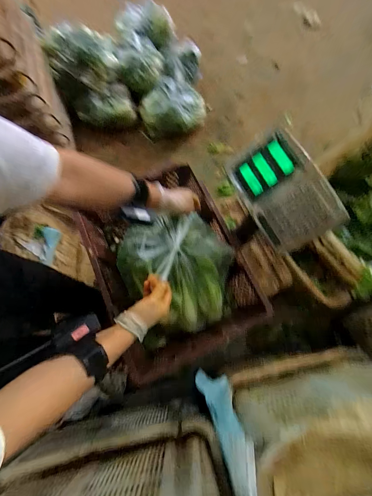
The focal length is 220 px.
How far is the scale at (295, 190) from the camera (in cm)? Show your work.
Edge pixels: (253, 145), (316, 238)
Physical size ≈ 23.6 cm
Apparent size = √((316 - 253)² + (238 - 145)²) = 112 px
Distance from the camera = focal length × physical size / apparent size = 220 × 23.6 / 112 = 46.4 cm
